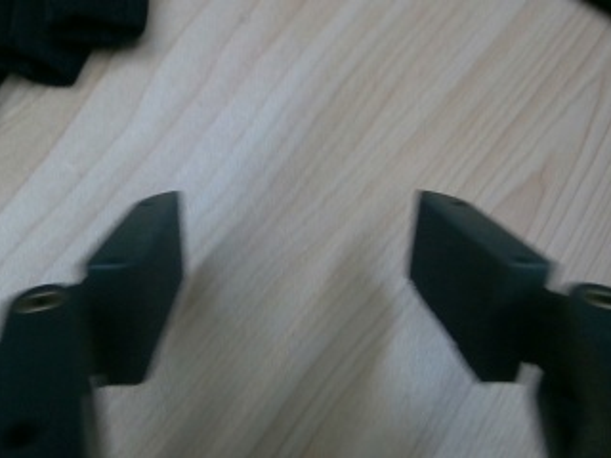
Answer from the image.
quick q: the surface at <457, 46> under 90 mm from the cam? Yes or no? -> no
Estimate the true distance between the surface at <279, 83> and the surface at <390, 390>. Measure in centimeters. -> Best guess: 10.0 cm.
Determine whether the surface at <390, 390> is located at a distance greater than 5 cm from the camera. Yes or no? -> yes
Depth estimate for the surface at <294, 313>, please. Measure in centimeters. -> Its depth is about 11.1 cm.
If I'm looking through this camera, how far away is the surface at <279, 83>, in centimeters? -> Maybe 13.8 cm.
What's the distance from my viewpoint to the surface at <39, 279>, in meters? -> About 0.104 m from the camera.
